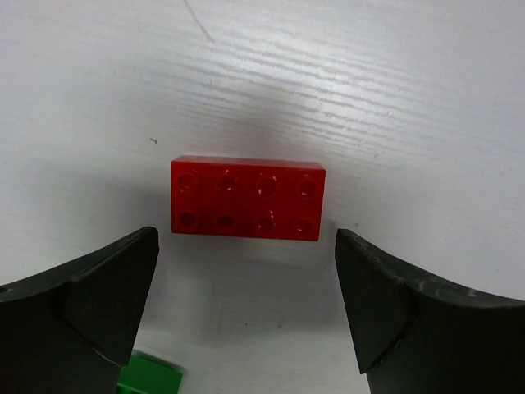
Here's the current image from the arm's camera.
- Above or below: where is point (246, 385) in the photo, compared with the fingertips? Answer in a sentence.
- In the photo, point (246, 385) is below the fingertips.
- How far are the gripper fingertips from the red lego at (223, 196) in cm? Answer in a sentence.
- The Euclidean distance from the gripper fingertips to the red lego at (223, 196) is 2.6 centimeters.
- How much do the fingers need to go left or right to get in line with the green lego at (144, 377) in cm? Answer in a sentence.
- The off-center distance of the green lego at (144, 377) from the gripper centerline is 5.2 centimeters to the left.
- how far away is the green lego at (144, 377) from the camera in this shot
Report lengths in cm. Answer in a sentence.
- The distance from the camera to the green lego at (144, 377) is 16.5 centimeters.
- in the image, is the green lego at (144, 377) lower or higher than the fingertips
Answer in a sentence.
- In the image, the green lego at (144, 377) appears lower than the fingertips.
